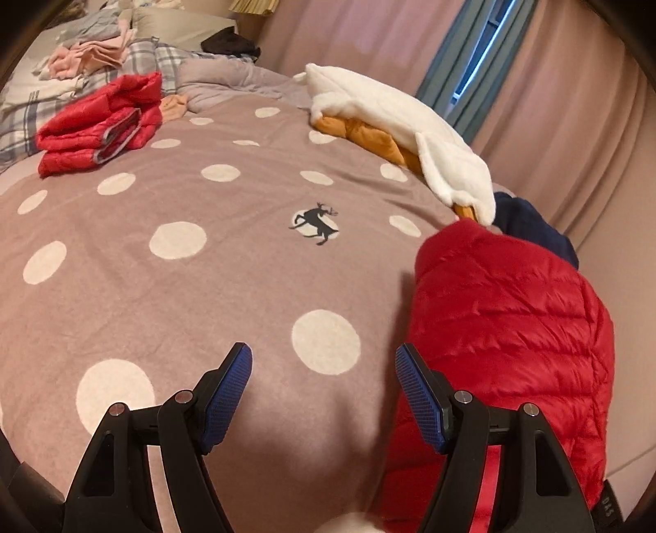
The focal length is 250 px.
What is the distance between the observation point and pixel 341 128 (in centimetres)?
54.4

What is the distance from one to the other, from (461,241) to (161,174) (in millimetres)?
427

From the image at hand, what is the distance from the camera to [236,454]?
131 mm

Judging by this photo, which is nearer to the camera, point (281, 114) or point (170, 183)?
point (170, 183)

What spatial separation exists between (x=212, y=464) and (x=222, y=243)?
217 millimetres

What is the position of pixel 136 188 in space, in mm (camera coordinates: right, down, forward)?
(-279, -135, 271)

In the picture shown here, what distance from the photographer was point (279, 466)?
0.13 m

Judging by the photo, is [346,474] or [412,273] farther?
[412,273]

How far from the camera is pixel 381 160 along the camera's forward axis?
0.52 meters

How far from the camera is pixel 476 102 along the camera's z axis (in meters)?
0.82

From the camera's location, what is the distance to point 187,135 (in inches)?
17.28

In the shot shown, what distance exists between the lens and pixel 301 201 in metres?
0.38

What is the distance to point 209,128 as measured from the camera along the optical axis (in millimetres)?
489

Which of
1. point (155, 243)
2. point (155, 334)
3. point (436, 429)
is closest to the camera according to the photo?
point (436, 429)

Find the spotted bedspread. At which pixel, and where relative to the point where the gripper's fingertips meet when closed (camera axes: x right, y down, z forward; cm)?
[185,287], offset (-13.0, -3.0, 7.4)

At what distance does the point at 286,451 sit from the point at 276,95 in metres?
1.06

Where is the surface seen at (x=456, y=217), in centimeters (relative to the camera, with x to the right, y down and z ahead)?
(27.5, -13.8, 47.9)
